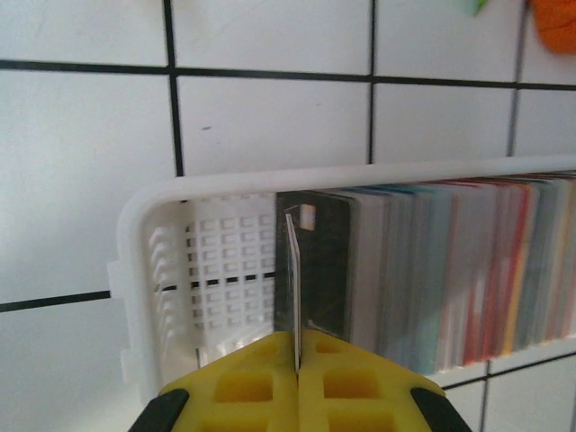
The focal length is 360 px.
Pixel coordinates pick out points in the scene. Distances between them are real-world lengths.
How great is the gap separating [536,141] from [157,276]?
0.243 meters

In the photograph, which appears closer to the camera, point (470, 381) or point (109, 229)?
point (109, 229)

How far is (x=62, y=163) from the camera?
0.492ft

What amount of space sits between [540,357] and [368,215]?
9.23 inches

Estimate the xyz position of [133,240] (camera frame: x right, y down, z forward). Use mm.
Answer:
(-55, 7, 126)

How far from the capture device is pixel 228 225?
0.578 feet

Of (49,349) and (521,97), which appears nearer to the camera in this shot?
(49,349)

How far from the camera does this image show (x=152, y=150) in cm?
16.0

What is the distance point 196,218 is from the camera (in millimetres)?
171

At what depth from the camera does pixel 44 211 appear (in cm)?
15.1

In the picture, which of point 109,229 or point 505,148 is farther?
point 505,148

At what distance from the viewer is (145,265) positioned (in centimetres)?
13.0

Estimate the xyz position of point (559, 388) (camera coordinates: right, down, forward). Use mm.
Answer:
(216, 134, 281)

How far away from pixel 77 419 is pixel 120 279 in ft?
0.246

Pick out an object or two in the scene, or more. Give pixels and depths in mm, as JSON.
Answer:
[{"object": "credit cards", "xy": [450, 271], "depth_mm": 151}, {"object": "white tray", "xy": [181, 193], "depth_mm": 127}]

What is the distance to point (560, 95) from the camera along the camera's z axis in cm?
22.6

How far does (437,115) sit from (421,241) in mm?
94

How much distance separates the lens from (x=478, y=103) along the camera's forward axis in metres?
0.208
